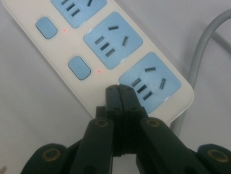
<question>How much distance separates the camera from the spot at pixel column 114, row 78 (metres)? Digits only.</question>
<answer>0.117</answer>
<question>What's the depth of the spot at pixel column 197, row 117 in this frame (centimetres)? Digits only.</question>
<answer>14.7</answer>
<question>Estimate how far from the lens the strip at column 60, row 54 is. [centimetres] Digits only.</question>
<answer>11.8</answer>
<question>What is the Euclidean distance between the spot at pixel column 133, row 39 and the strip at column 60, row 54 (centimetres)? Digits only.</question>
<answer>5.8</answer>
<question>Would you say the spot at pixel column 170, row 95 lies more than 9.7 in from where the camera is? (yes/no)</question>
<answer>no</answer>
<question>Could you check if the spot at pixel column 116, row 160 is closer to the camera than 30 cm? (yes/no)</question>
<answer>yes</answer>
